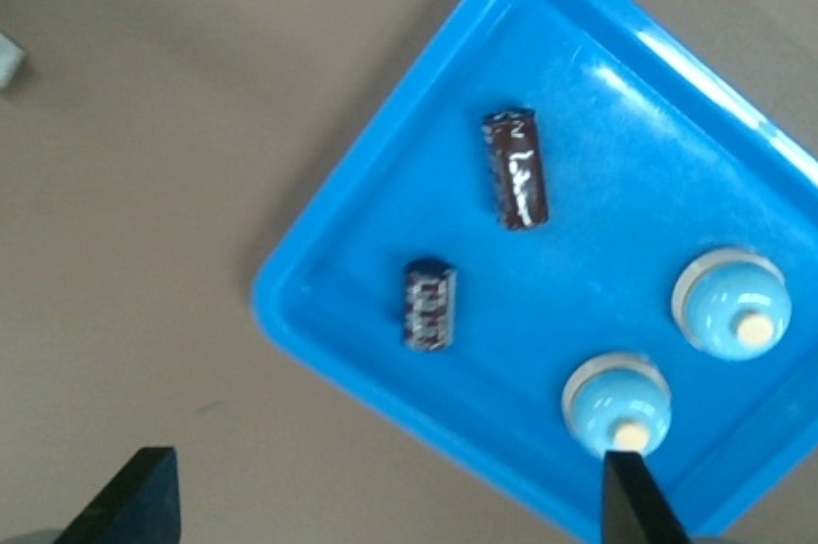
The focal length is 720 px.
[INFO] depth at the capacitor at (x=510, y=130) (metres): 0.37
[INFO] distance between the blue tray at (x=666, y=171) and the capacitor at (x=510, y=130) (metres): 0.10
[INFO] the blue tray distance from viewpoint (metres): 0.41
